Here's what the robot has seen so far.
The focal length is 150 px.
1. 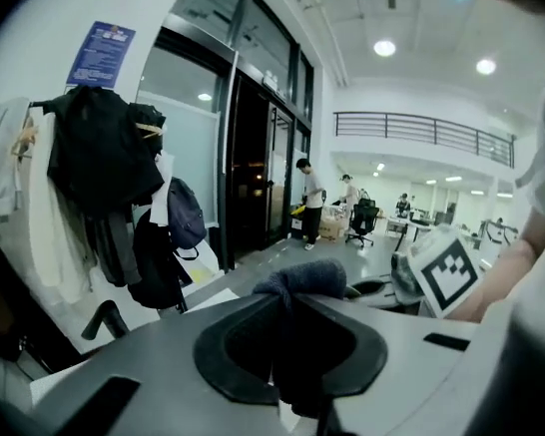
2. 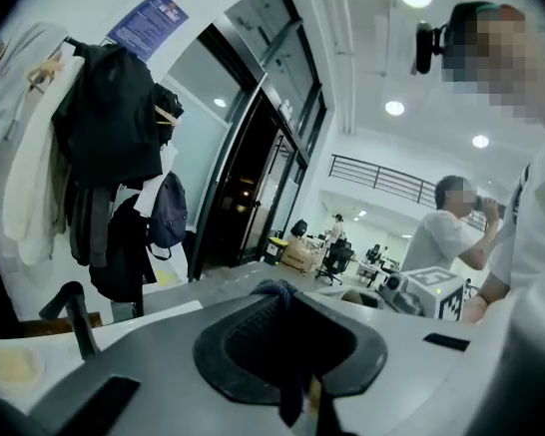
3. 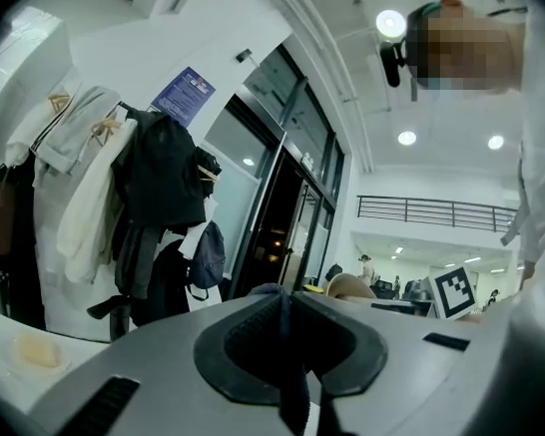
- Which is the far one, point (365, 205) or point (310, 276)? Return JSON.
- {"estimate": "point (365, 205)"}
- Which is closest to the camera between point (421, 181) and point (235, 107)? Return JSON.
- {"estimate": "point (235, 107)"}
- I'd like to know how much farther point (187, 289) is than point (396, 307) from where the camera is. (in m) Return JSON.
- {"estimate_m": 0.60}
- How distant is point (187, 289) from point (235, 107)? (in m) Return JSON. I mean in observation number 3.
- {"estimate_m": 1.88}
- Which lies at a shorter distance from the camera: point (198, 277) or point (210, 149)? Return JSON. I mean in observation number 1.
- {"estimate": "point (198, 277)"}
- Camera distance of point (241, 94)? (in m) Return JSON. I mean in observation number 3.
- {"estimate_m": 1.43}
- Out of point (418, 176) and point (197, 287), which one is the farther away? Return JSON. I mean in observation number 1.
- {"estimate": "point (418, 176)"}
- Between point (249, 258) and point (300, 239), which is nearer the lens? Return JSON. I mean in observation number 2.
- {"estimate": "point (249, 258)"}
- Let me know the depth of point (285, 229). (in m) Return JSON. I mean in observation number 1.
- {"estimate_m": 3.20}
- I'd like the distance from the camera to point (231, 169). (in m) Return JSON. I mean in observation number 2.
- {"estimate_m": 1.70}
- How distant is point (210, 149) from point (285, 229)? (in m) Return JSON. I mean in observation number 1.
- {"estimate_m": 2.19}
